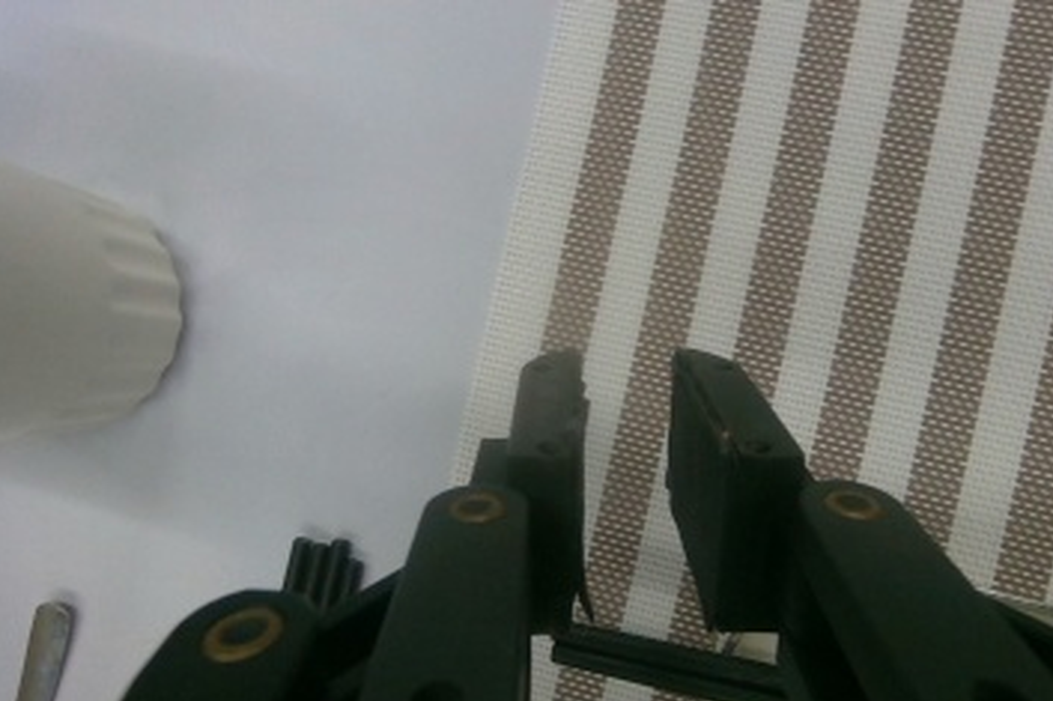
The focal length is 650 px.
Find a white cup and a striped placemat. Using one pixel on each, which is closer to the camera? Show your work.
White cup: at (55, 272), depth ≈ 12.8 cm
Striped placemat: at (857, 195), depth ≈ 15.1 cm
Compare the depths: 12.8 < 15.1
Closer to the camera: white cup
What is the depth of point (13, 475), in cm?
17.4
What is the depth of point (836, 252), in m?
0.151
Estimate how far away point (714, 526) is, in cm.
7.8
